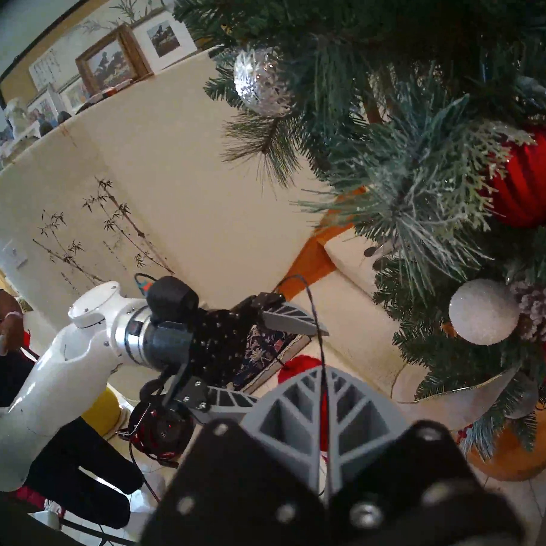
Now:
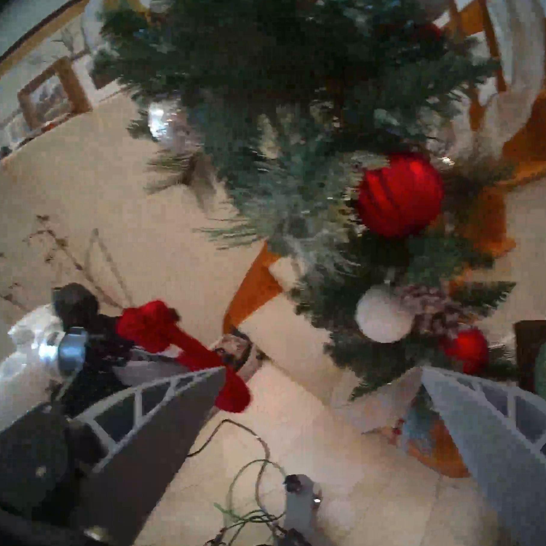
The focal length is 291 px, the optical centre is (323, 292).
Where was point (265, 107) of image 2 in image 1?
[382, 63]
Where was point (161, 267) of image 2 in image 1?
[220, 237]
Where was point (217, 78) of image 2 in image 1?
[331, 23]
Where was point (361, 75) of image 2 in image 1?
[498, 36]
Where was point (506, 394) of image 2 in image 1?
on the gripper
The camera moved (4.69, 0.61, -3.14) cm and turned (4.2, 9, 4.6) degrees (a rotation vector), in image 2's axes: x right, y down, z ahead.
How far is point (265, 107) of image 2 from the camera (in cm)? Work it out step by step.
Match in image 1: (382, 63)
Lens distortion: too large to triangulate
Estimated depth ≈ 22.0 cm
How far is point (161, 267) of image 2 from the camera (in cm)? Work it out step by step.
Match in image 1: (220, 237)
Lens distortion: too large to triangulate
Estimated depth ≈ 147.0 cm
